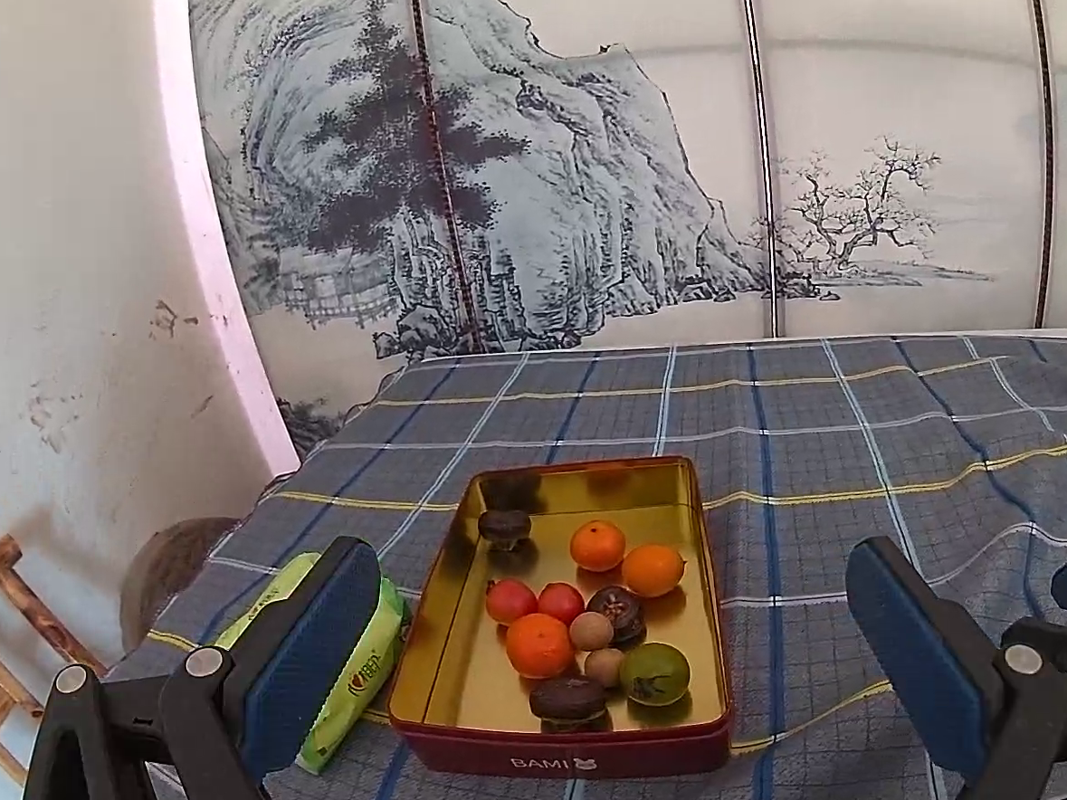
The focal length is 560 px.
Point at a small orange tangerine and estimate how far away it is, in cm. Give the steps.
Position in the image: (653, 571)
Endpoints: (622, 571), (683, 571)
Span in pixels = 683 − 622 = 61 px
Actual span ≈ 4.0 cm
Distance = focal length × actual span / span in pixels = 560 × 4.0 / 61 = 36.7 cm
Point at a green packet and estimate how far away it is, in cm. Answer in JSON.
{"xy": [367, 669], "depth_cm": 27.7}
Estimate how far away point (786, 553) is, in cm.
37.8
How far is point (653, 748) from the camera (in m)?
0.22
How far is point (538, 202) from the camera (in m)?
0.82
